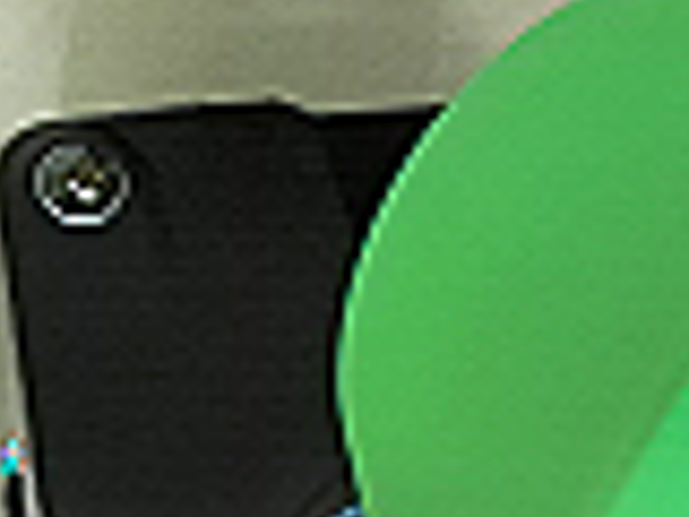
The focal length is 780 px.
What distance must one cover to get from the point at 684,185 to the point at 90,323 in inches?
14.79

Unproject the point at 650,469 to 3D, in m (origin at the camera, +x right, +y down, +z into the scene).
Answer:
(0.072, 0.051, 0.195)

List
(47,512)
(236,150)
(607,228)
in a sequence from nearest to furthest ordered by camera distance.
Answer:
(607,228) → (47,512) → (236,150)

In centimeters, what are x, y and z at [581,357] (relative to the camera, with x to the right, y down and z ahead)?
(3.4, 1.4, 11.8)

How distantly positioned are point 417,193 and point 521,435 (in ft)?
0.174

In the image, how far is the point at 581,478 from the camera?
11.5 centimetres

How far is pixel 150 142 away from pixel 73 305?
0.402 ft

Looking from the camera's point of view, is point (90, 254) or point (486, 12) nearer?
point (90, 254)

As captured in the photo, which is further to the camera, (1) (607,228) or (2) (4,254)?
(2) (4,254)

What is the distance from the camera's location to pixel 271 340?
0.463m

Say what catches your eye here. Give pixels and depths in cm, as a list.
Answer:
- bright green bowl (676, 297): 10.8 cm

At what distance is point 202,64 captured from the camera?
33.84 inches

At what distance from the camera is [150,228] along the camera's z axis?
47.0 cm

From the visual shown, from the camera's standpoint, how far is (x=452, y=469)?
0.134 meters

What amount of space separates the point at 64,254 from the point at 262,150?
151mm

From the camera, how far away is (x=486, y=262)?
13.7 cm

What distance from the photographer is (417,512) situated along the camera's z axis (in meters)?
0.140

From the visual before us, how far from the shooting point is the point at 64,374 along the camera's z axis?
1.365 feet
